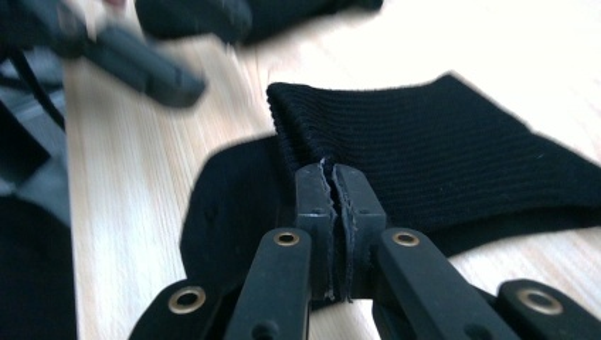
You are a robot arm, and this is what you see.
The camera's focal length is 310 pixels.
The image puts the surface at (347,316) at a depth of 4 inches.
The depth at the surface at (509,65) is 6 inches.
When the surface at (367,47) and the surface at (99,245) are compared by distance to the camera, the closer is the surface at (99,245).
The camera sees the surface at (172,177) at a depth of 6 inches.
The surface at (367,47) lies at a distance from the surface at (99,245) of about 7 inches.
